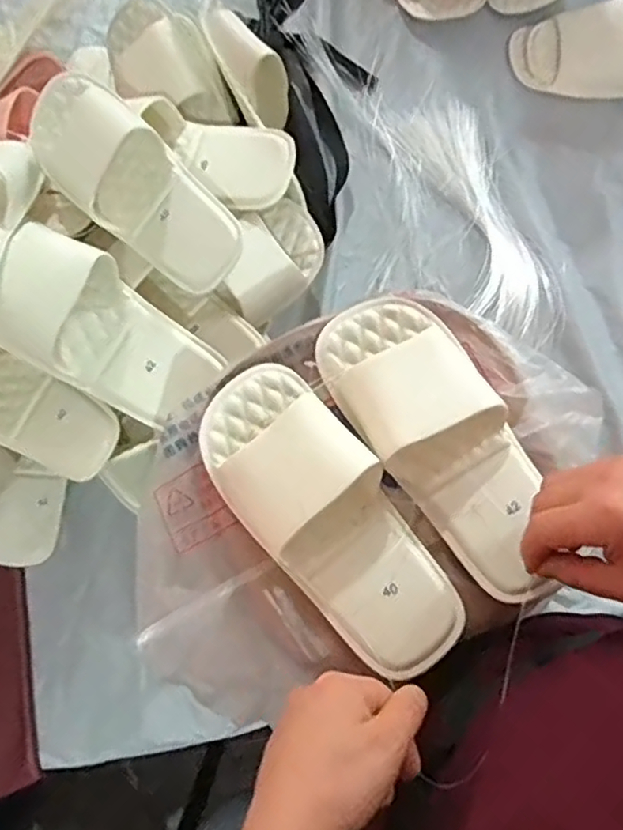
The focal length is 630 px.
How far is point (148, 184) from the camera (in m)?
0.56
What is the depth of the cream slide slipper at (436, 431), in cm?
43.9
